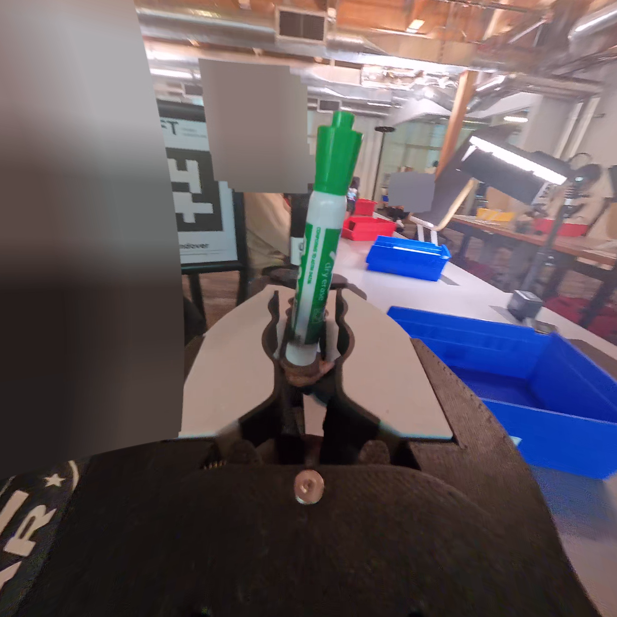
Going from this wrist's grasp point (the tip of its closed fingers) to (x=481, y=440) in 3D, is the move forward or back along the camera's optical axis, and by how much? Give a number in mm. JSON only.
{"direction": "back", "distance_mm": 82}

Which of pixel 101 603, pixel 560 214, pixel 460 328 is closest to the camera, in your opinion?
pixel 101 603

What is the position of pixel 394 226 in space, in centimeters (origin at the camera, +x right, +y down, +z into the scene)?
(50.8, -48.5, 152.4)

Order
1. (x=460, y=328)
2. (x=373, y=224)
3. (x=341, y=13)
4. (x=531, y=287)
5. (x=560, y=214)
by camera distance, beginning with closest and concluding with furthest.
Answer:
1. (x=460, y=328)
2. (x=560, y=214)
3. (x=531, y=287)
4. (x=373, y=224)
5. (x=341, y=13)

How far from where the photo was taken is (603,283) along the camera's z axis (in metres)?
1.306

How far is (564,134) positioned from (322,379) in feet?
22.095

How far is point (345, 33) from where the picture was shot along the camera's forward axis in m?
3.536

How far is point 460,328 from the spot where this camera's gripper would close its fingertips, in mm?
429

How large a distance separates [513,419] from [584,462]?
0.114 meters

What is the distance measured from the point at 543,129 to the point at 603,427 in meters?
6.539

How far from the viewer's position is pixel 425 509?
0.047 m

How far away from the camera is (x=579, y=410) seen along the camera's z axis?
37.1 centimetres

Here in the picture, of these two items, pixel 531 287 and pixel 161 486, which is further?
pixel 531 287

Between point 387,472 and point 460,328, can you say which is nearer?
point 387,472

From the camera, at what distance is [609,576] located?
0.795ft

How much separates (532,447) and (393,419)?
1.254 feet

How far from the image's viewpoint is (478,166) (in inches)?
30.73

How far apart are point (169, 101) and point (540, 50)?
587.4 cm

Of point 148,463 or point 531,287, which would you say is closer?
point 148,463

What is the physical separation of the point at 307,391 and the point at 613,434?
0.351 m

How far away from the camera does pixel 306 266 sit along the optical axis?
11.6 centimetres

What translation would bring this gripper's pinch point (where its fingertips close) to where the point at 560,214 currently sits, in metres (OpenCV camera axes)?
(0.743, -0.269, 0.619)

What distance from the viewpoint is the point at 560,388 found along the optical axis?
0.409 meters

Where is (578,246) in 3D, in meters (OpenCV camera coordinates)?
(1.804, -0.411, 1.729)

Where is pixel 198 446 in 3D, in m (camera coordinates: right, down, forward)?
(-0.026, 0.032, 0.060)

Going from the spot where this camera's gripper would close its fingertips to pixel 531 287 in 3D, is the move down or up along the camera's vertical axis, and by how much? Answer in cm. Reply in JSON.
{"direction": "up", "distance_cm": 6.1}

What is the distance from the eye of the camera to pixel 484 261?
2.924 meters
